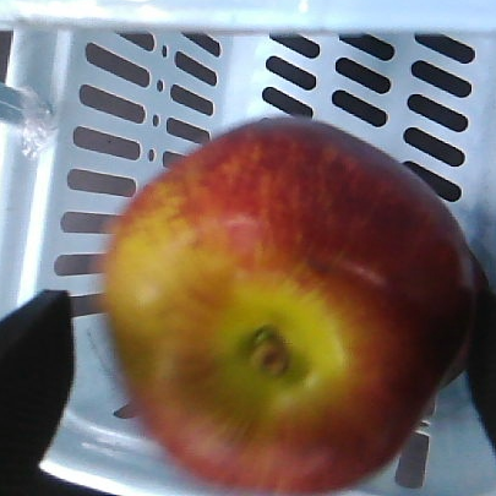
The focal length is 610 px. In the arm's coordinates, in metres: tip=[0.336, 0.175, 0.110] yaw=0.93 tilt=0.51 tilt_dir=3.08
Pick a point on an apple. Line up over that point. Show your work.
Apple: pixel (292, 305)
Going straight down, the gripper lands at: (273, 339)
Error right in the image: about 0.006 m
Error up in the image: about 0.008 m
Image right, in the arm's axes = (cos(yaw), sin(yaw)) = (cos(0.93), sin(0.93)) = (0.598, 0.802)
Image up, in the arm's axes = (-sin(yaw), cos(yaw)) = (-0.802, 0.598)
Move = error right * image right + error up * image up = 0.006 * (0.598, 0.802) + 0.008 * (-0.802, 0.598) = (-0.003, 0.010) m
New position = tip + move = (0.336, 0.175) + (-0.003, 0.010) = (0.333, 0.185) m
Length of the move = sqrt((-0.003)^2 + 0.010^2) = 0.010 m
Already lined up (within 0.02 m)? 0.010 < 0.02, so yes
